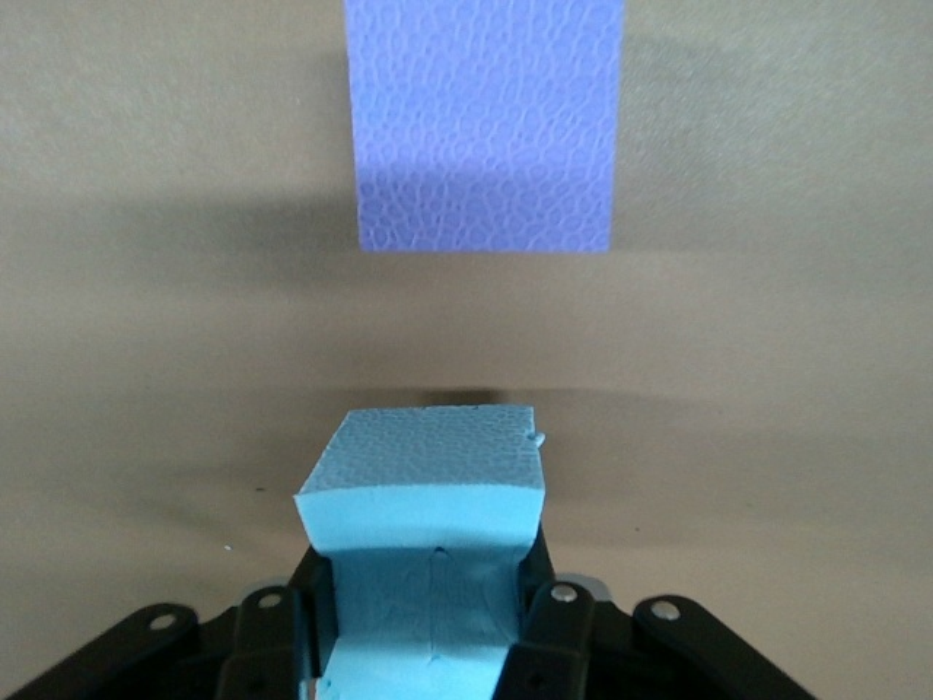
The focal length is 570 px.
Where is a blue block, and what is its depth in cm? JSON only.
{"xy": [484, 101], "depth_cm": 12.3}
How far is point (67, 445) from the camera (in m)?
0.229
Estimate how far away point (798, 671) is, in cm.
23.5
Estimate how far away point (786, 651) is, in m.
0.233
